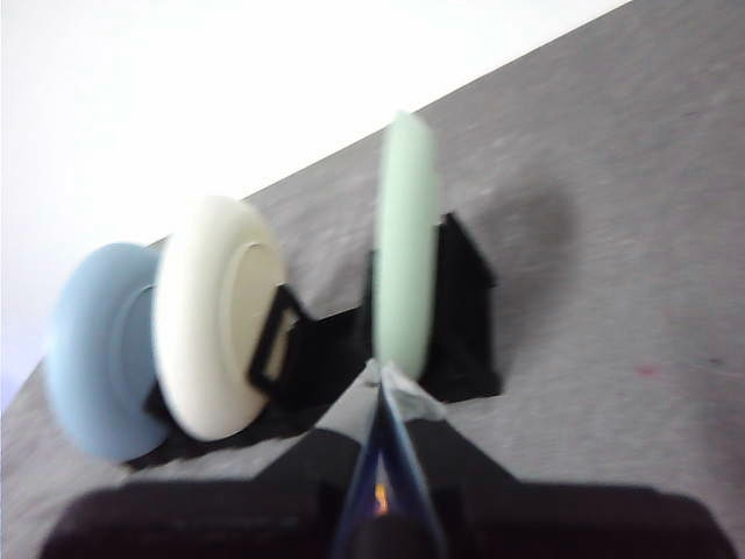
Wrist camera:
Is the blue plate at pixel (99, 358) right of the gripper or left of it?
a. right
b. left
=> b.
What is the depth value of the blue plate at pixel (99, 358)?
a. 0.649 meters
b. 0.419 meters
=> b.
